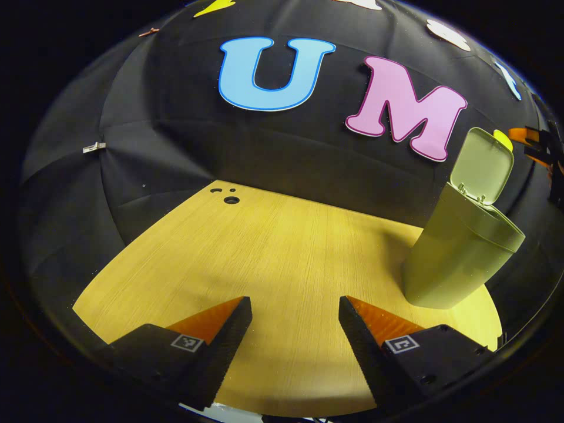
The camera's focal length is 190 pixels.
From the viewpoint of this shot, is the point at (343,81) under 90 cm away? Yep
How far does the camera sit from the black cloth wall located at (162,134) in cm? Just the number. 55
How far is the point at (394,295) from me, looking through this camera in cm? Just the number. 35
How far is the black cloth wall located at (162,134) to the point at (368,259) in cm? Just the number. 84
Quick one: depth of the wooden desktop located at (269,246) in cm? Just the number. 45
quick q: the point at (390,137) under 24 cm from the cam? Nope
Depth to the point at (348,175), please. Use cm. Just the number. 57
